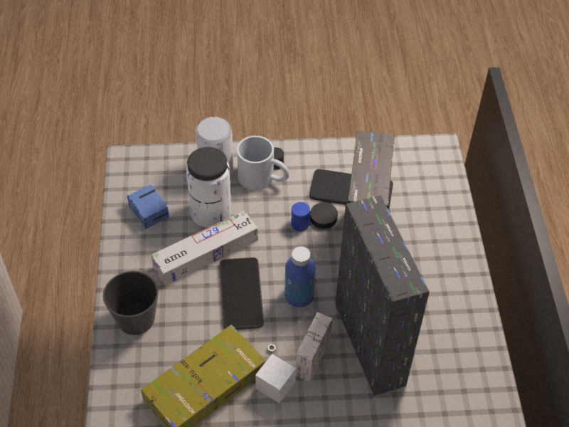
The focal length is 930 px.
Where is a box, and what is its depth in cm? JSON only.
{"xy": [204, 248], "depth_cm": 163.8}
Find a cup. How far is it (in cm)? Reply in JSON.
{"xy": [131, 301], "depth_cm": 160.1}
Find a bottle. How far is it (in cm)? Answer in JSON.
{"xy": [299, 278], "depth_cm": 154.3}
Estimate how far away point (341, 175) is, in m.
1.785
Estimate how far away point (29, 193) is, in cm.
253.2
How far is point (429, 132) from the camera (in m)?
2.692
